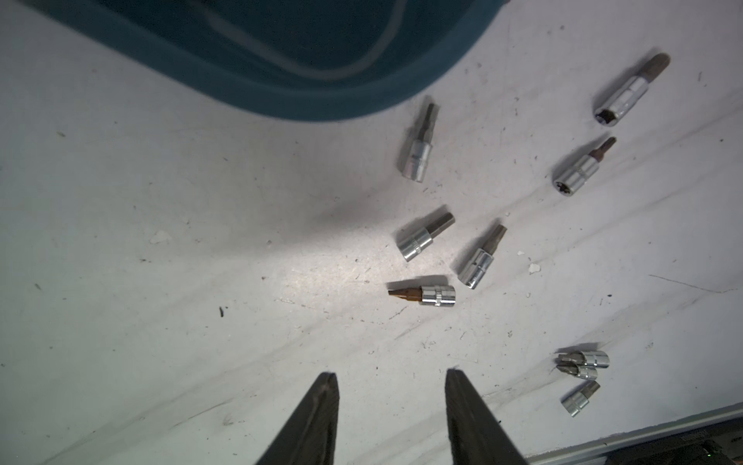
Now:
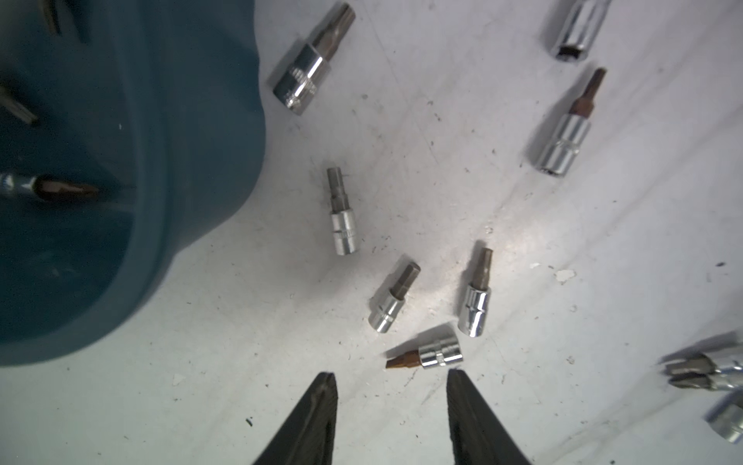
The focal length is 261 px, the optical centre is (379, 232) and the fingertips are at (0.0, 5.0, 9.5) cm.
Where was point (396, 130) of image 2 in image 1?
[486, 104]
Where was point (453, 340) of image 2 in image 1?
[451, 288]
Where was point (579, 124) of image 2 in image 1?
[593, 164]
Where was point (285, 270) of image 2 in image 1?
[344, 172]
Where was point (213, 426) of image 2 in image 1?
[174, 304]
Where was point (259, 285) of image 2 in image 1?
[311, 173]
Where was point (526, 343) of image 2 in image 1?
[490, 311]
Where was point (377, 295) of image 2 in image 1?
[408, 229]
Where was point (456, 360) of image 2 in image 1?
[449, 304]
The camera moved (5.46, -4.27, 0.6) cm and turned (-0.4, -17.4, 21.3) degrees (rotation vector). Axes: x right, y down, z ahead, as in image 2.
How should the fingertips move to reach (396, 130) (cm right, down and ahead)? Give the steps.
Same point in image 1: (486, 104)
Lens distortion: small
Without the rotation = (486, 104) rotated by (0.4, 17.4, -21.3) degrees = (525, 30)
Parallax in x = 525 - 396 = 129 px
Pixels from centre = 525 - 379 = 146 px
Depth = (focal length * move right - pixels from centre * move ahead) / parallax = (261 * 5.46 - 146 * 0.6) / 129 = (1425.06 - 87.6) / 129 = 1337.46 / 129 = 10.4 cm
Right of the camera ≈ 0.7 cm
Down from the camera ≈ -3.8 cm
Offset = (right, down, depth) - fingertips = (0.7, -3.8, 10.4) - (0.0, 5.0, 9.5) = (0.7, -8.8, 0.9) cm
Between the fingers? no
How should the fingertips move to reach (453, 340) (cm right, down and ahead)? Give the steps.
Same point in image 1: (451, 288)
Lens distortion: small
Without the rotation = (451, 288) rotated by (0.4, 17.4, -21.3) degrees = (564, 244)
Parallax in x = 564 - 453 = 111 px
Pixels from centre = 564 - 379 = 185 px
Depth = (focal length * move right - pixels from centre * move ahead) / parallax = (261 * 5.46 - 185 * 0.6) / 111 = (1425.06 - 111) / 111 = 1314.06 / 111 = 11.8 cm
Right of the camera ≈ 3.4 cm
Down from the camera ≈ 4.6 cm
Offset = (right, down, depth) - fingertips = (3.4, 4.6, 11.8) - (0.0, 5.0, 9.5) = (3.4, -0.4, 2.3) cm
Between the fingers? no
